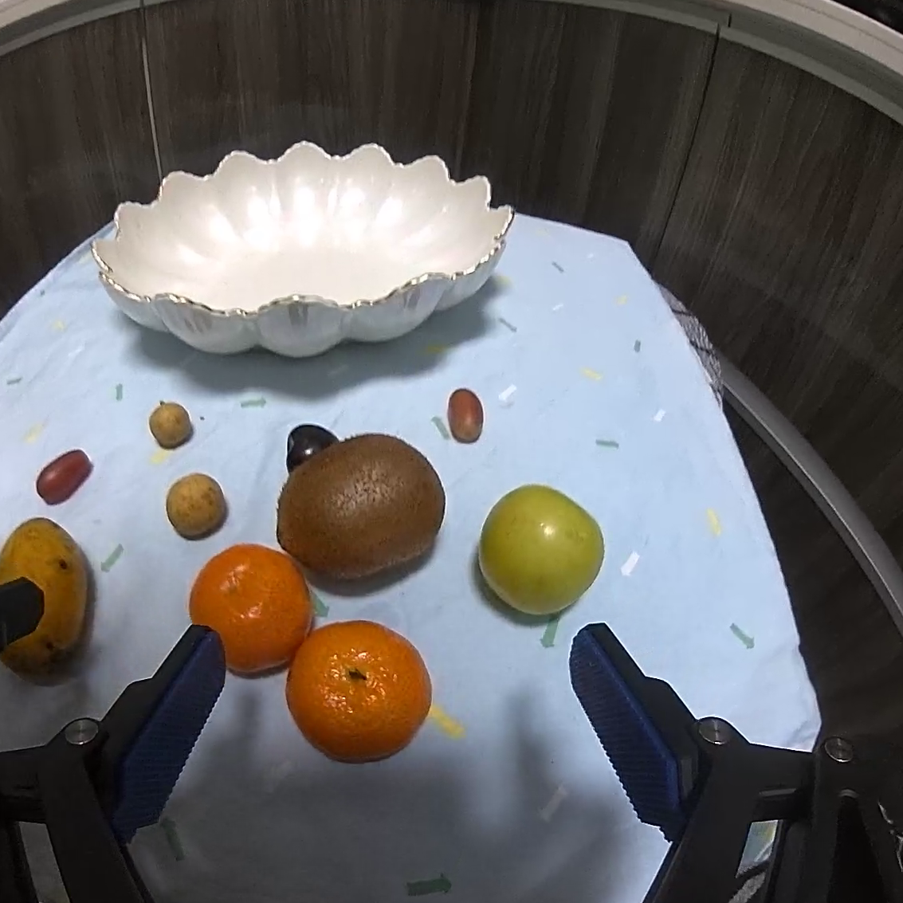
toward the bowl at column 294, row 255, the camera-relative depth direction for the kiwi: farther
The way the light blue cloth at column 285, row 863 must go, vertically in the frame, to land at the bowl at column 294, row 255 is up.
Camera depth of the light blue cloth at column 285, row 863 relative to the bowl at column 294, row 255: closer.
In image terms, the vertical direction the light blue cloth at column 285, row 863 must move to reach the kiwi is up.
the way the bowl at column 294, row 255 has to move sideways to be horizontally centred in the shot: right.
